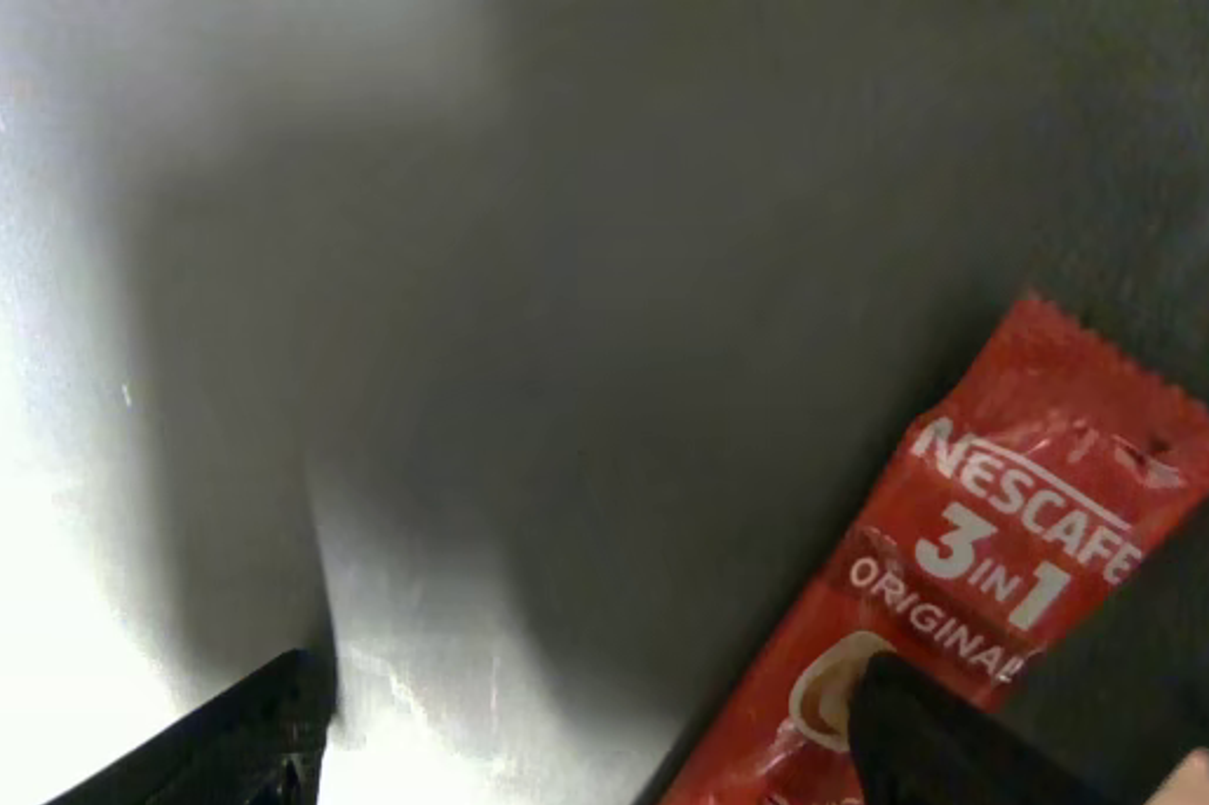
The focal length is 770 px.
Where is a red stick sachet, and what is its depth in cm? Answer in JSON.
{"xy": [1050, 472], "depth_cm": 7.8}
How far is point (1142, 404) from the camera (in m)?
0.08
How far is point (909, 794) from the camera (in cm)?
8.1
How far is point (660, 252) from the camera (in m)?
0.08
